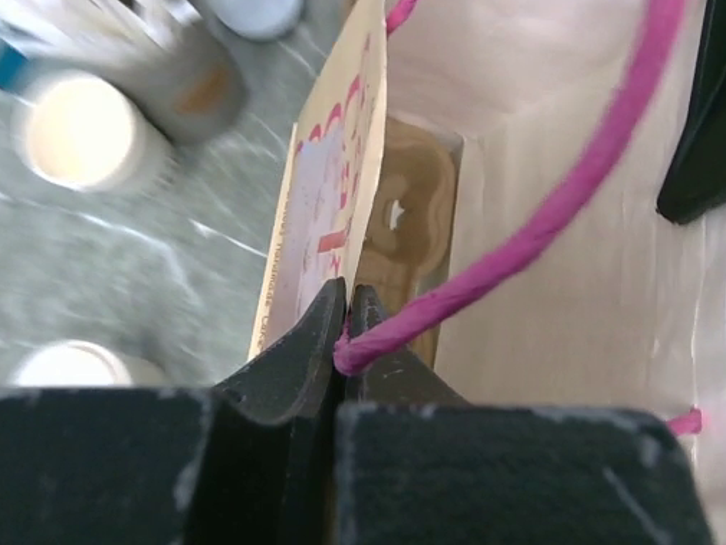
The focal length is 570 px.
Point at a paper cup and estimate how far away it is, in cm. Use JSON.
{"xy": [66, 363], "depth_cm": 40.1}
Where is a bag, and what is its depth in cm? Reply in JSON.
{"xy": [508, 61], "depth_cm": 30.2}
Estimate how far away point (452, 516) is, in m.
0.030
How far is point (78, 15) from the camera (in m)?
0.380
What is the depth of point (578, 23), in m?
0.264
